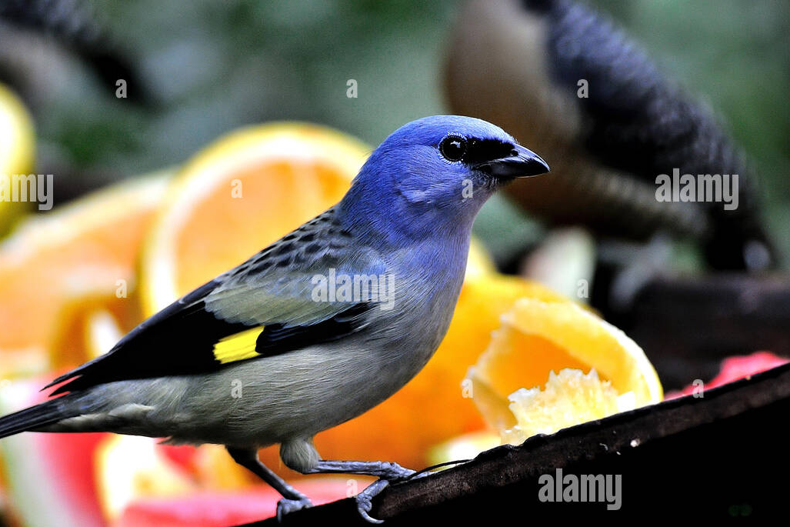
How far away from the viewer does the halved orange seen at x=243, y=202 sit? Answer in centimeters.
Roughly 37.9 cm.
